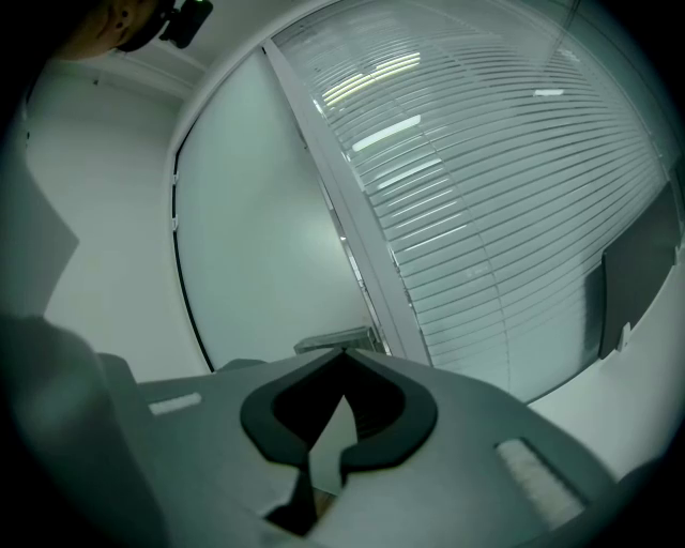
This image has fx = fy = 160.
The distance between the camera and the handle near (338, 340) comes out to 11.1 in.
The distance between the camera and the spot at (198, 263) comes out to 18.3 in.
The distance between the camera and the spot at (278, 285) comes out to 13.3 in.
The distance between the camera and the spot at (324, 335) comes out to 12.4 in.
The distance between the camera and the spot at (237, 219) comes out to 14.3 in.
